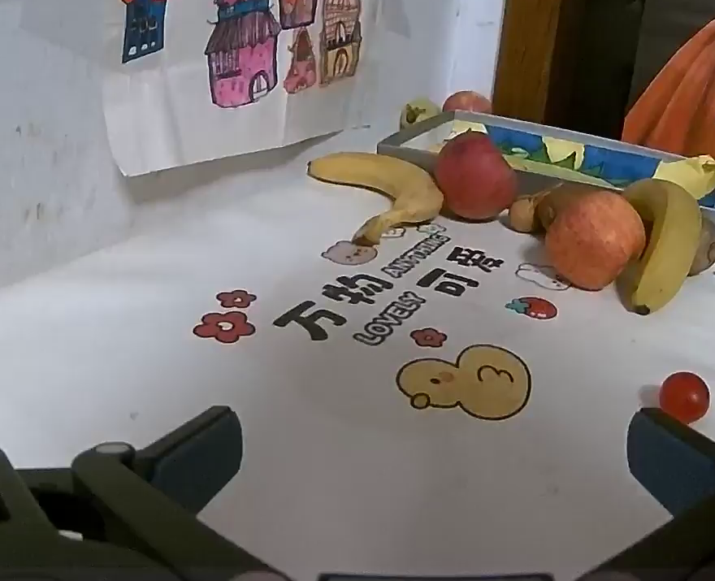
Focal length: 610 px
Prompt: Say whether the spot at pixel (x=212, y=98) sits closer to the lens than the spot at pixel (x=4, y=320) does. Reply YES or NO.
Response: NO.

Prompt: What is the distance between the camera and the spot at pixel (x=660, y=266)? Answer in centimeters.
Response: 34.7 centimetres.

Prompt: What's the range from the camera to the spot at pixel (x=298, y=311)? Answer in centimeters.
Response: 33.0 centimetres.

